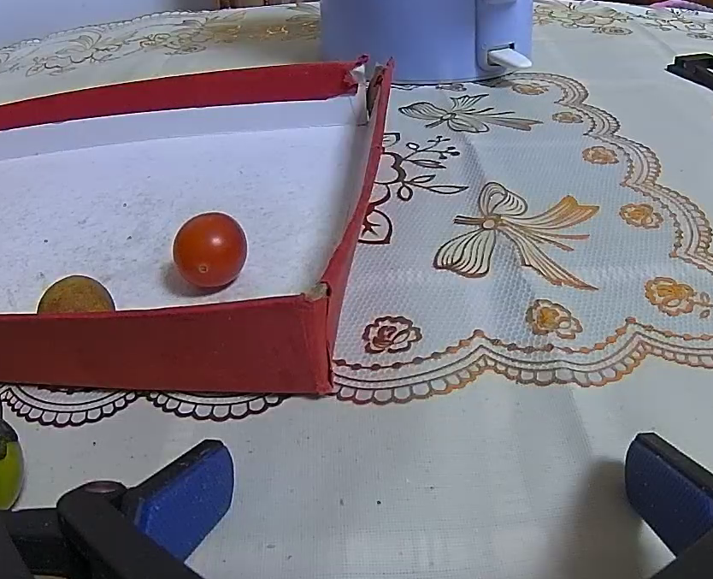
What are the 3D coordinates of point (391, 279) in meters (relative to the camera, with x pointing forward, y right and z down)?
(0.223, 0.012, -0.004)

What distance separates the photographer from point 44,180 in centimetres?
31.3

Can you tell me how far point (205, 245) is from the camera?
0.21 meters

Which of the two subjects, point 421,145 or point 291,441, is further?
point 421,145

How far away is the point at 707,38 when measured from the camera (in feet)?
1.57

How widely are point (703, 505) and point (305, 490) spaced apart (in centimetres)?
9.6

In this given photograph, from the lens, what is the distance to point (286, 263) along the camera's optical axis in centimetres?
23.4

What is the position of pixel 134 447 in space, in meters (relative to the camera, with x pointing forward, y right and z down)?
(0.171, -0.064, 0.044)

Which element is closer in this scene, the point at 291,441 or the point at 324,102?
the point at 291,441

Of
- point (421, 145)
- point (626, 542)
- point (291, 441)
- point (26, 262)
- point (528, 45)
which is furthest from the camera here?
point (528, 45)

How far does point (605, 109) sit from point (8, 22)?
37.43 inches

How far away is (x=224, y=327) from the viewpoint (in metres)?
0.17

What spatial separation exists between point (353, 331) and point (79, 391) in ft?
0.30

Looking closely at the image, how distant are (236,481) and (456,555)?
0.06 metres

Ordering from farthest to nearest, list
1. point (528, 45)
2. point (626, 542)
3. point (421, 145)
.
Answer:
point (528, 45)
point (421, 145)
point (626, 542)

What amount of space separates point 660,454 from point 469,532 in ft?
0.16

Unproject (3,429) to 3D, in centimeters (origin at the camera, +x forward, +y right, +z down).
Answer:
(14.8, -9.4, 3.6)

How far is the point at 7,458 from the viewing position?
146 millimetres

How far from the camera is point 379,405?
0.579 feet

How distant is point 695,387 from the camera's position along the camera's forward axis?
0.553 ft

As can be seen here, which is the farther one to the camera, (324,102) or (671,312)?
(324,102)

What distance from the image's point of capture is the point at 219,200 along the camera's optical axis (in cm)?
27.6

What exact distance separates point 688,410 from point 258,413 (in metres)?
0.12
